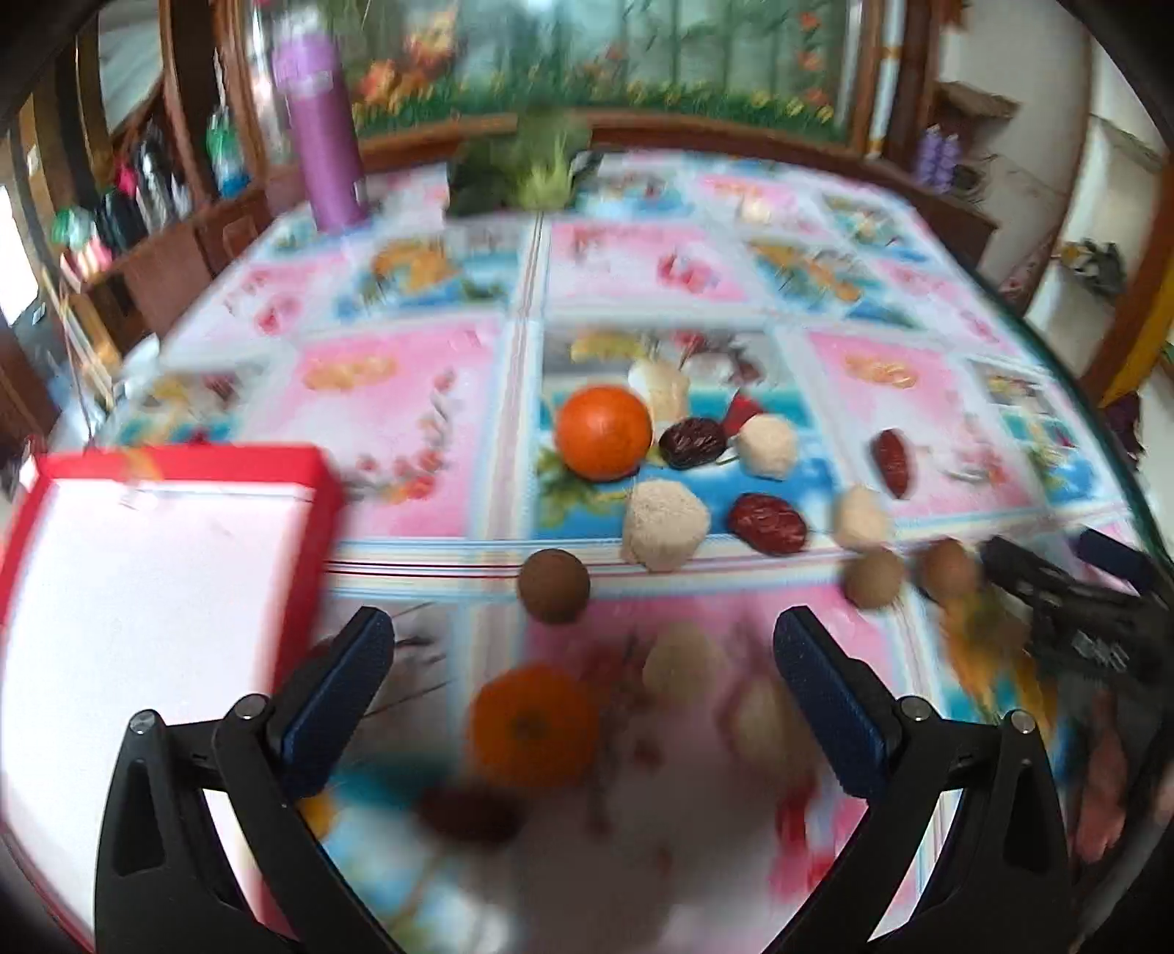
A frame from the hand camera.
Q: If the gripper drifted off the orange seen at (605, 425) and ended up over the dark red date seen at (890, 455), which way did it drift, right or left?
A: Right
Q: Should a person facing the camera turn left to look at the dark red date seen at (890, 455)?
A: Yes
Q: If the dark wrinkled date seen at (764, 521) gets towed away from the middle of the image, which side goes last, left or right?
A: Left
